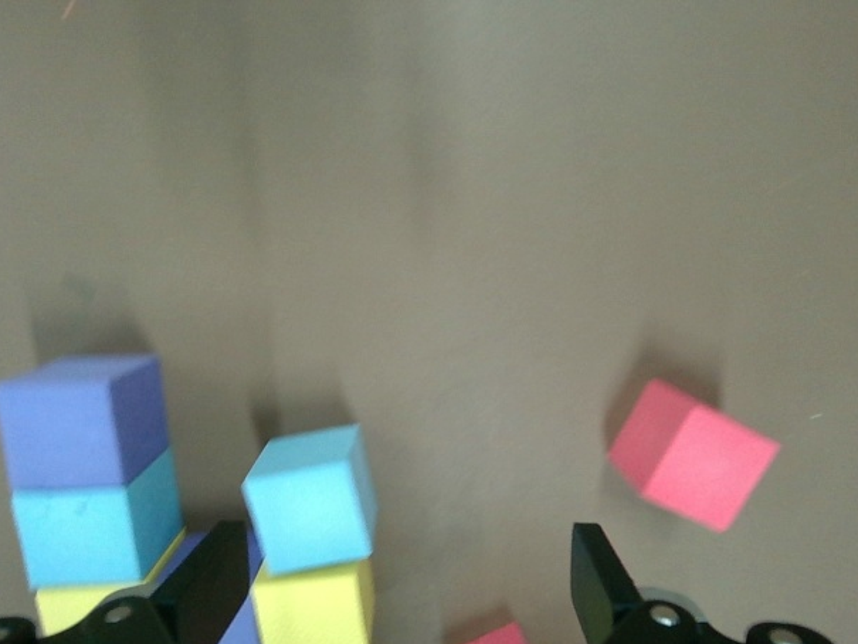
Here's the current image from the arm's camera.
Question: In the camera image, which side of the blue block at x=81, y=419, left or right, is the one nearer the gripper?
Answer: right

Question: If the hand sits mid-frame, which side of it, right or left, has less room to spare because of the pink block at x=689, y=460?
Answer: right

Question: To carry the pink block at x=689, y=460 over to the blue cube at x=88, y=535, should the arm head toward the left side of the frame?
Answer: yes

